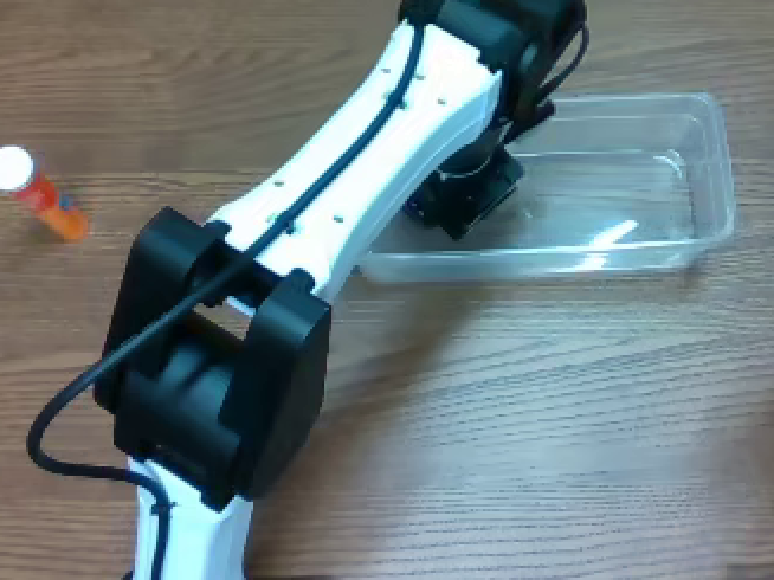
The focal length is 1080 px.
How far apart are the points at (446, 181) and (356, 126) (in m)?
0.214
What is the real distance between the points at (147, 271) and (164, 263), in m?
0.009
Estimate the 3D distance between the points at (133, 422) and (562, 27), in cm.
35.8
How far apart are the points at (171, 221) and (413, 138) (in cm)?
12.4
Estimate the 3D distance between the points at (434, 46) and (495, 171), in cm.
20.7
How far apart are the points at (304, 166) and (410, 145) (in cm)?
5.4
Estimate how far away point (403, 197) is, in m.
0.554
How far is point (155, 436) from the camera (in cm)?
50.5
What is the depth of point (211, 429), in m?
0.493
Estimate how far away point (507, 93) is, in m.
0.610
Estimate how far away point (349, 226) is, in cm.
49.9
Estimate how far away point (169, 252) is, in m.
0.469
